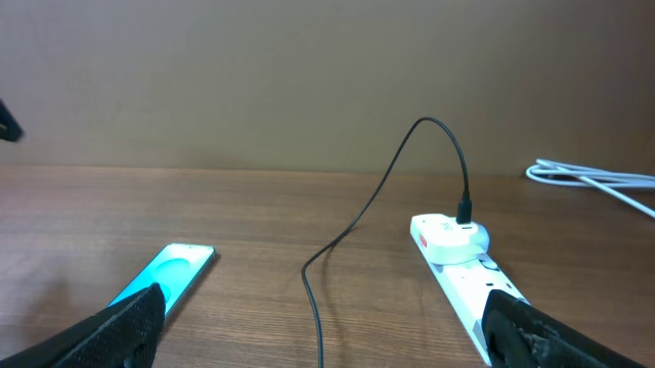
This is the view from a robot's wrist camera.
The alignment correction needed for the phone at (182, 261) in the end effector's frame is 0.170m to the left and 0.176m down.
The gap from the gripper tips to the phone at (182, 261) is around 0.346m.
